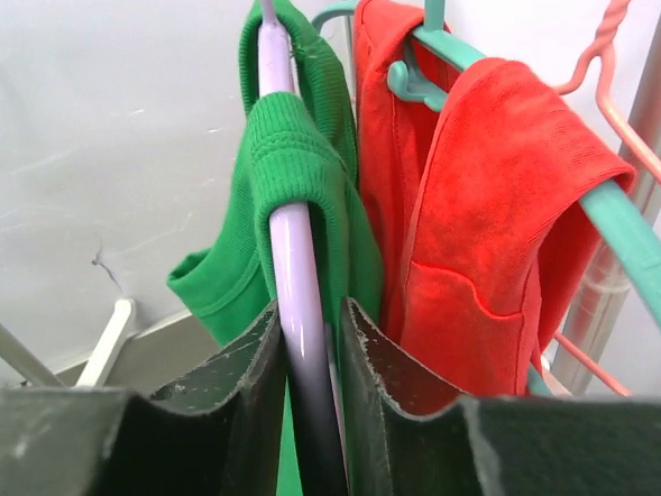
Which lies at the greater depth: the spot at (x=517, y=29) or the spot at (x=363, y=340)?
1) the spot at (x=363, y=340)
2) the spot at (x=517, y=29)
2) the spot at (x=517, y=29)

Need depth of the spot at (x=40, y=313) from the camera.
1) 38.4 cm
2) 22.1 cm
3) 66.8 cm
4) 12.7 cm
3) 66.8 cm

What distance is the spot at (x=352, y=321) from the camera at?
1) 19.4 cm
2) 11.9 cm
2) 11.9 cm

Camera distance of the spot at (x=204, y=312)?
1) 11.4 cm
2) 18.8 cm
2) 18.8 cm

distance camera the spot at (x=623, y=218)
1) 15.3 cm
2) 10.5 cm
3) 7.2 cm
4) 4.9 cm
2) 10.5 cm

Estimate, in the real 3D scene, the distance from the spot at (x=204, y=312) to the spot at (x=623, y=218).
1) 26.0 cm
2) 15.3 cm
2) 15.3 cm

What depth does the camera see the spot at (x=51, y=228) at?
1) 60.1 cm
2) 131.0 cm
1) 60.1 cm

